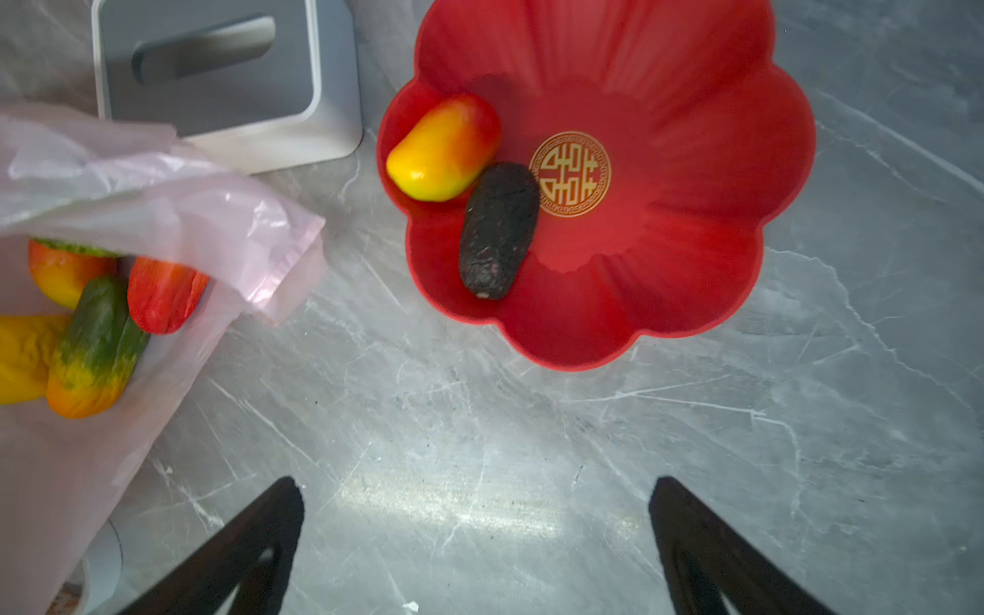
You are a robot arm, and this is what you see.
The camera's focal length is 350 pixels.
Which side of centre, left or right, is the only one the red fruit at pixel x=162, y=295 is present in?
left

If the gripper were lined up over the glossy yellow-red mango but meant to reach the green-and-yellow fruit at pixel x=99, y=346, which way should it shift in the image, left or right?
left

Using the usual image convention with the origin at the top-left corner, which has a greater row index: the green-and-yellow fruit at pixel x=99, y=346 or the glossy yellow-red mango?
the green-and-yellow fruit

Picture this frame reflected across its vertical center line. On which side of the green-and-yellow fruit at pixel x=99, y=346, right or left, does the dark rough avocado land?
left

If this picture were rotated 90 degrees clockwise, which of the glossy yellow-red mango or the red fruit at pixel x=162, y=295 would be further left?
the red fruit

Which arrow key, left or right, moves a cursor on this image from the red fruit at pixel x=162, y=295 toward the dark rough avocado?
right

